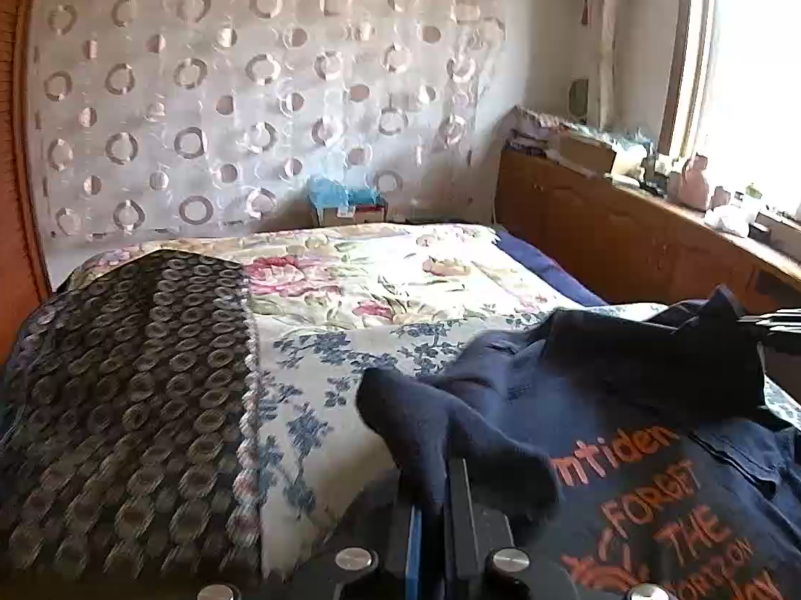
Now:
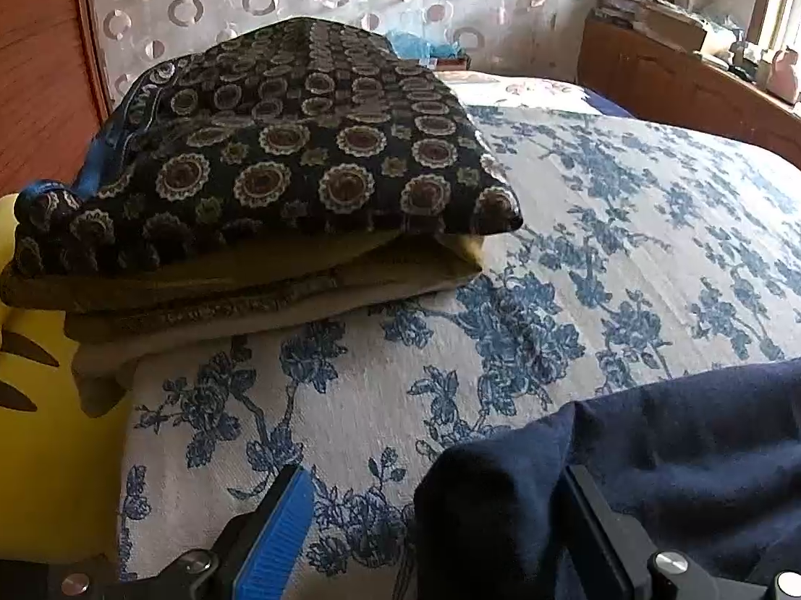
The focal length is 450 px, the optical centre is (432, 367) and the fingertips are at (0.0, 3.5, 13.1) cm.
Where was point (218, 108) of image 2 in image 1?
[68, 404]
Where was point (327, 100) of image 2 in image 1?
[144, 409]
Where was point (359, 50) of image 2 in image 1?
[196, 312]
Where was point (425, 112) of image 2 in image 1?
[196, 459]
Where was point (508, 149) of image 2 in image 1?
[338, 398]
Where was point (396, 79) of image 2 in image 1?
[205, 376]
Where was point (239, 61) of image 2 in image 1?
[95, 328]
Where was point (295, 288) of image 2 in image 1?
[123, 597]
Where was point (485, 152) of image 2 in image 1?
[238, 505]
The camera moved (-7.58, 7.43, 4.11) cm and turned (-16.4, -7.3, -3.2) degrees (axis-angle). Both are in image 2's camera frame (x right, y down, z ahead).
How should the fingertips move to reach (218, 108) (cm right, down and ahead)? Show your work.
In image 1: (68, 404)
Lens distortion: too large to triangulate
Depth by eye ≈ 16.7 cm
Right of the camera ≈ -10.0 cm
Down from the camera ≈ -12.1 cm
From the fingertips = (right, down, depth) − fingertips = (-10.0, -12.1, 16.7) − (0.0, 3.5, 13.1) = (-10.0, -15.6, 3.6) cm
If I closed now, would that point be between the fingertips? no
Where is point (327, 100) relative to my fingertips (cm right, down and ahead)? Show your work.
In image 1: (144, 409)
Lens distortion: too large to triangulate
Depth by eye ≈ 16.9 cm
Right of the camera ≈ -4.7 cm
Down from the camera ≈ -11.8 cm
From the fingertips = (right, down, depth) − fingertips = (-4.7, -11.8, 16.9) − (0.0, 3.5, 13.1) = (-4.7, -15.3, 3.8) cm
If I closed now, would that point be between the fingertips? no
